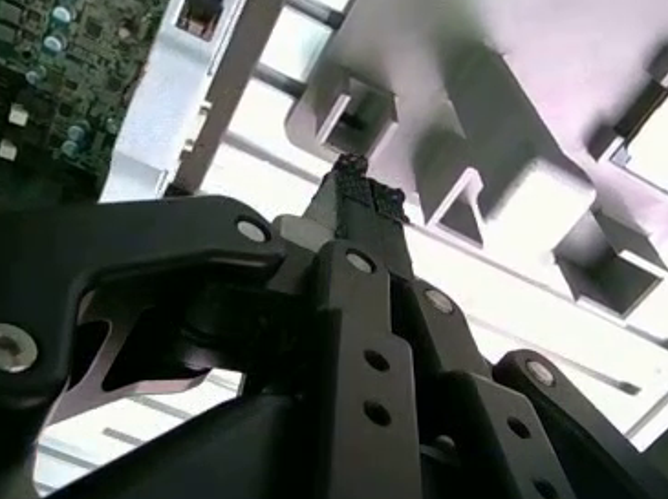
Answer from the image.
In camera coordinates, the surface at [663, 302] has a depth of 44.1 centimeters.
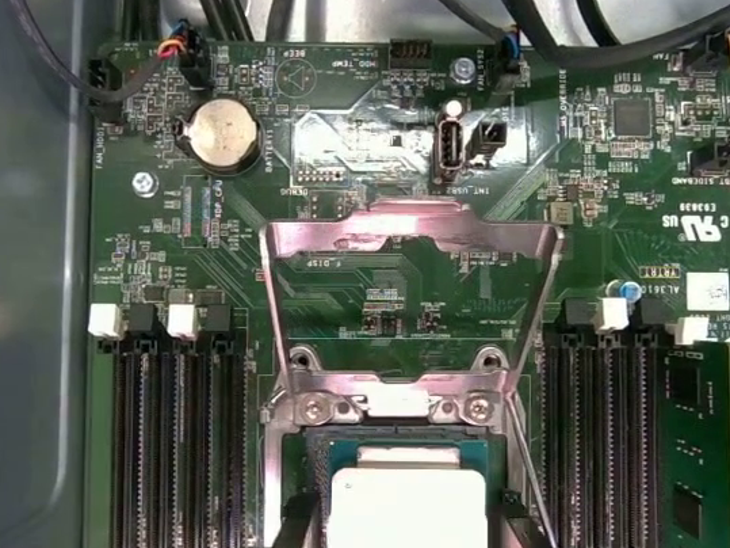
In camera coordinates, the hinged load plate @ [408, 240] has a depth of 16.1 centimeters.
